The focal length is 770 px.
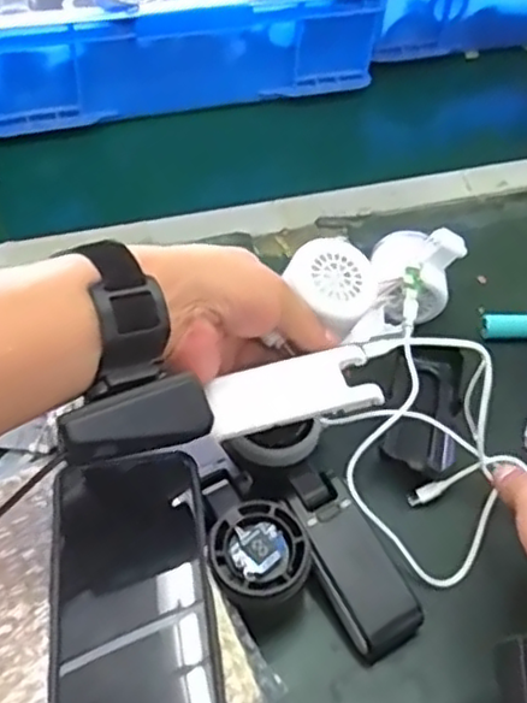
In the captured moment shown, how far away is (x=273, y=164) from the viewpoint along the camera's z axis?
0.869 metres

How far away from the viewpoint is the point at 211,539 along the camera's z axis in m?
0.436

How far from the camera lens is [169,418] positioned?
0.382 m

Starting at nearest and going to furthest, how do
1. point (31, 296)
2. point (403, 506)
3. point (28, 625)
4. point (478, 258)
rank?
point (31, 296)
point (28, 625)
point (403, 506)
point (478, 258)

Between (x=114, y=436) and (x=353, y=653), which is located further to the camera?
(x=353, y=653)

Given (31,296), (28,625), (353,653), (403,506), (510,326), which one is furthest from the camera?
(510,326)

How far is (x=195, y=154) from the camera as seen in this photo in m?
0.803

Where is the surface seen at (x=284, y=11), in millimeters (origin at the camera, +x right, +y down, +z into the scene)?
(20, -327, 715)

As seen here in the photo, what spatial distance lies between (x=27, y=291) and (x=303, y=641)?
251 mm

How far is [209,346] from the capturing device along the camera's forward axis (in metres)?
0.422

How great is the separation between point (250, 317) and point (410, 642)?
0.689 feet

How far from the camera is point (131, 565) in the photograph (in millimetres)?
487

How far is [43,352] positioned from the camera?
347 millimetres

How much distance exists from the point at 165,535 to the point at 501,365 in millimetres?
290

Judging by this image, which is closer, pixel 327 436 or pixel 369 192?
pixel 327 436

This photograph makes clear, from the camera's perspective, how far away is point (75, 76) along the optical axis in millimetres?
706

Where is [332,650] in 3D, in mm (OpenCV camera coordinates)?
(39, 167, 446)

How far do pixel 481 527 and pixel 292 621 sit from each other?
0.441 ft

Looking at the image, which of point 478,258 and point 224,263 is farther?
point 478,258

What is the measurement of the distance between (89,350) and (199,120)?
48.3 cm

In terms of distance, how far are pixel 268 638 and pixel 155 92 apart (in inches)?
20.96

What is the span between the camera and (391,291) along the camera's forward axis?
0.578 meters

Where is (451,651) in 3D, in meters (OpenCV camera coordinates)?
(0.108, 0.170, 0.449)
